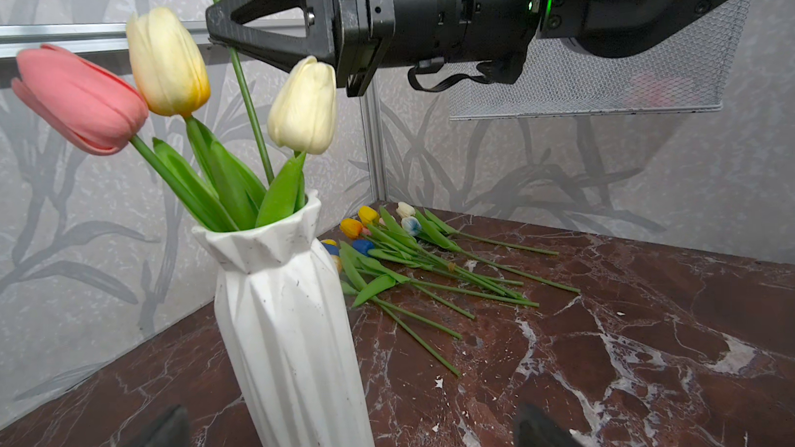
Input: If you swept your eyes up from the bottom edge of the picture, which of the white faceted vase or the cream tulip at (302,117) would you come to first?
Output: the white faceted vase
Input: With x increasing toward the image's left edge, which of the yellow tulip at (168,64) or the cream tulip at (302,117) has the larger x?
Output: the yellow tulip
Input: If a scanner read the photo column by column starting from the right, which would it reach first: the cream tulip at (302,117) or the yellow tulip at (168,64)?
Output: the cream tulip
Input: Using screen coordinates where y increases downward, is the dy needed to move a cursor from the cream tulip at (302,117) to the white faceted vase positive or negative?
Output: positive
